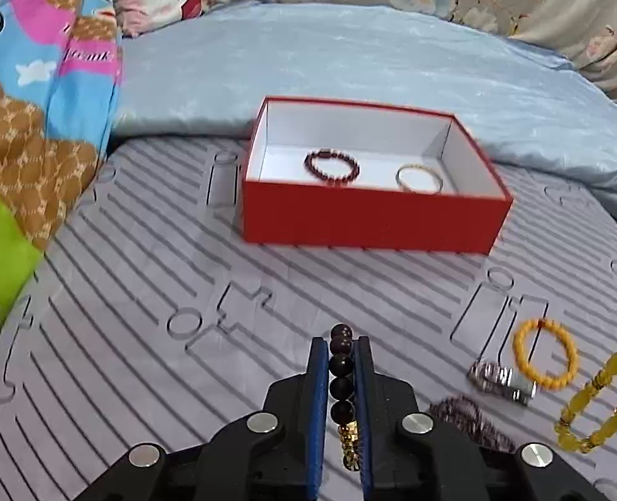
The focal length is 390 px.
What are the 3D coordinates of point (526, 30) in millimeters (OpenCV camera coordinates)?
(702, -732, 974)

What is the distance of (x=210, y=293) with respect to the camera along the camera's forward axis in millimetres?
285

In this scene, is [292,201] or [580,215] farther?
[580,215]

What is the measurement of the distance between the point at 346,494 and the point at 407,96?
52.0 centimetres

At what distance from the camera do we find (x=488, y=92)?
24.43 inches

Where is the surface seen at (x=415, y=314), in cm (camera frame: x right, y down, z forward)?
(8.1, 4.9, 28.3)

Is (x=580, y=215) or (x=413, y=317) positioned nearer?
(x=413, y=317)

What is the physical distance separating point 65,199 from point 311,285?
0.302m

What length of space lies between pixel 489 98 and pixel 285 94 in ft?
1.205

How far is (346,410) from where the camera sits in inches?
4.53

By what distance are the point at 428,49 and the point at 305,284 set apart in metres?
0.783

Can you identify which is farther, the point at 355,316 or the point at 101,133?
the point at 101,133

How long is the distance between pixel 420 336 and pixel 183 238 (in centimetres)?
21.3

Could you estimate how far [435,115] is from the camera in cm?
42.6

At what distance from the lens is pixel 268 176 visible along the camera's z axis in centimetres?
40.9

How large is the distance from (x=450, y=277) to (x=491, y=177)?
0.108 m

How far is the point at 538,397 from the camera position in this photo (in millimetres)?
231

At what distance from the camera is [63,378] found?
217 mm

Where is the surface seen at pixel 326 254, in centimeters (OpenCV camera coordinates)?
(1.5, 0.3, 32.4)

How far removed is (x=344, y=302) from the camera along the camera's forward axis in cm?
28.8

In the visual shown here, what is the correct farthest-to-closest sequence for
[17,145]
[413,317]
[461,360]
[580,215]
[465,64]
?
[465,64] → [580,215] → [17,145] → [413,317] → [461,360]

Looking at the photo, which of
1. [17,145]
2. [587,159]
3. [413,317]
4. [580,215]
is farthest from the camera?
[587,159]

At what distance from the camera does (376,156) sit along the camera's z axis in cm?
45.3
